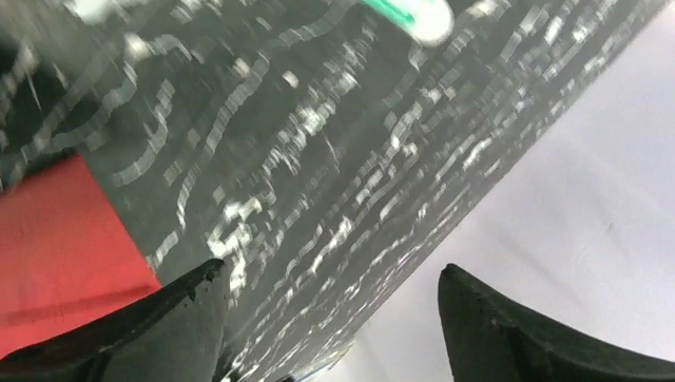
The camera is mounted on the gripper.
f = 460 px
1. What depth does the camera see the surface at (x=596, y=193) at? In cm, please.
65.4
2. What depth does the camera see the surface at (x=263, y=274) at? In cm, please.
30.8
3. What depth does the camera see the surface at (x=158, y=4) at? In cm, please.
12.3
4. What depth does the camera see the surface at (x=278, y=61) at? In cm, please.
17.1
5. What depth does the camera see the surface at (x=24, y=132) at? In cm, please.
12.2
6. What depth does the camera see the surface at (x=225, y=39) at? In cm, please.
14.6
